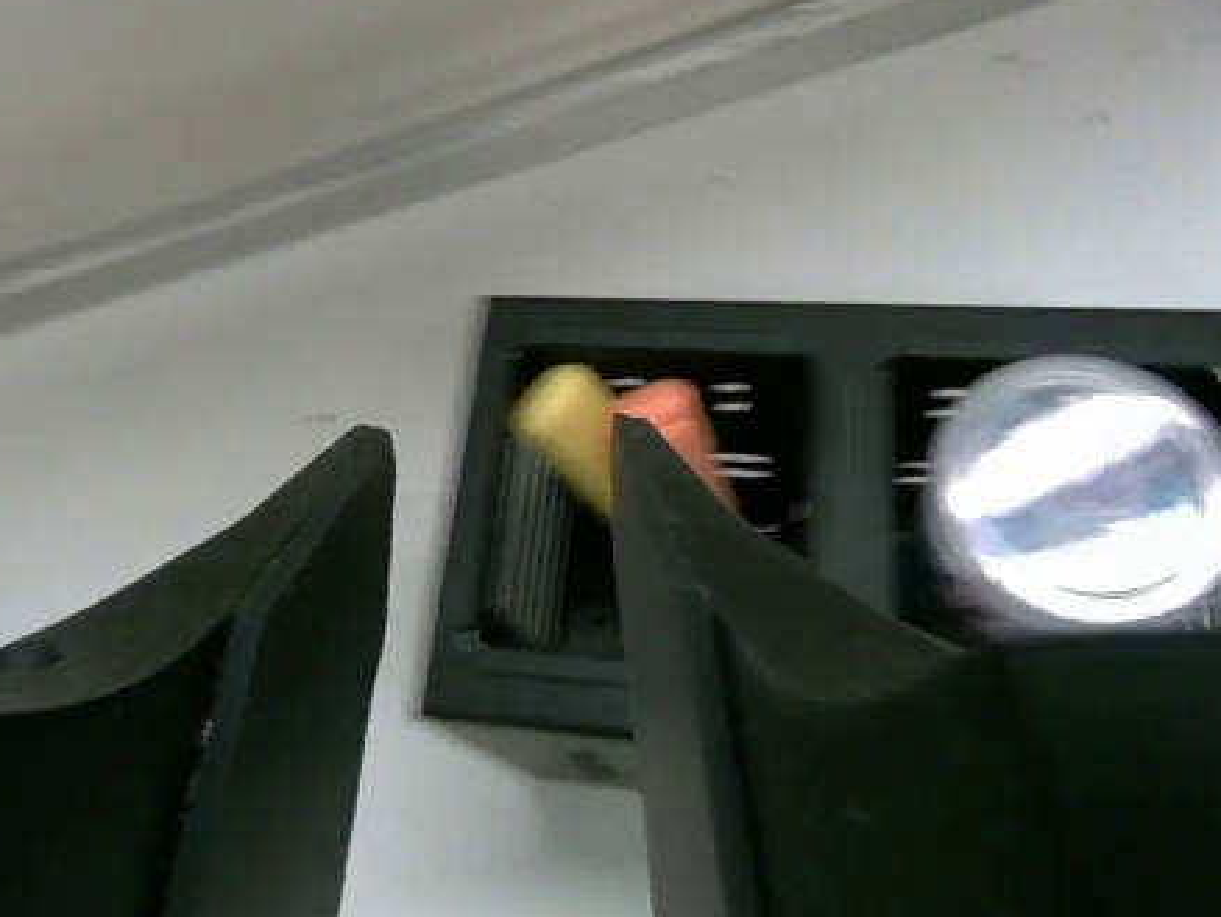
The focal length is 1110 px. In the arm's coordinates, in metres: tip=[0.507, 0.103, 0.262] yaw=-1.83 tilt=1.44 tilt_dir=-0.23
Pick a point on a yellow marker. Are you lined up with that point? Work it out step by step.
Yellow marker: pixel (564, 413)
Spot straight below the gripper: (665, 763)
Error right in the picture: about -0.010 m
Error up in the picture: about 0.061 m
Picture right, in the arm's axes = (cos(yaw), sin(yaw)) = (cos(-1.83), sin(-1.83)) = (-0.256, -0.967)
Picture up, in the arm's axes = (-sin(yaw), cos(yaw)) = (0.967, -0.256)
Move = error right * picture right + error up * picture up = -0.010 * (-0.256, -0.967) + 0.061 * (0.967, -0.256) = (0.062, -0.006) m
Target = tip + move = (0.507, 0.103) + (0.062, -0.006) = (0.569, 0.097) m
Length of the move = sqrt(0.062^2 + (-0.006)^2) = 0.062 m
Lined up (within 0.02 m)? 0.062 >= 0.02, so no
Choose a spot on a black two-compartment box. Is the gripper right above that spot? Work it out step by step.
Black two-compartment box: pixel (829, 394)
Spot straight below the gripper: (665, 763)
Error right in the picture: about 0.054 m
Error up in the picture: about 0.057 m
Picture right, in the arm's axes = (cos(yaw), sin(yaw)) = (cos(-1.83), sin(-1.83)) = (-0.256, -0.967)
Picture up, in the arm's axes = (-sin(yaw), cos(yaw)) = (0.967, -0.256)
Move = error right * picture right + error up * picture up = 0.054 * (-0.256, -0.967) + 0.057 * (0.967, -0.256) = (0.041, -0.067) m
Target = tip + move = (0.507, 0.103) + (0.041, -0.067) = (0.548, 0.036) m
Length of the move = sqrt(0.041^2 + (-0.067)^2) = 0.079 m
Lined up (within 0.02 m)? 0.079 >= 0.02, so no
